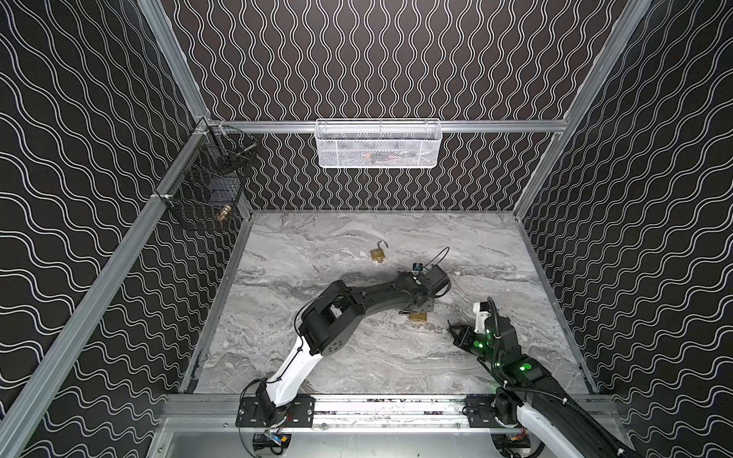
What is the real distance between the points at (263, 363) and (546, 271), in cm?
104.9
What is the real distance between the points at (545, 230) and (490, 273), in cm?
28.4
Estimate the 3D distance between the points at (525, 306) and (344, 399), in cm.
65.6
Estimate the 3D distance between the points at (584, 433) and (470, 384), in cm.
33.4
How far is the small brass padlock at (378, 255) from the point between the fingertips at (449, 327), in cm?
36.0
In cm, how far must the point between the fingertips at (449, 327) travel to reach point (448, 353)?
7.9
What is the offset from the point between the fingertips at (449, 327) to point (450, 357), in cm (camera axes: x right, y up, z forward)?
-0.1, -8.7, -1.0
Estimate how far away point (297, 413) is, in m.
0.75
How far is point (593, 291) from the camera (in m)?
0.84
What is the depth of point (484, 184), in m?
1.17
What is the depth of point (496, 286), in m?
1.01
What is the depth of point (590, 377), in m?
0.86
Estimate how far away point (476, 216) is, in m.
1.22
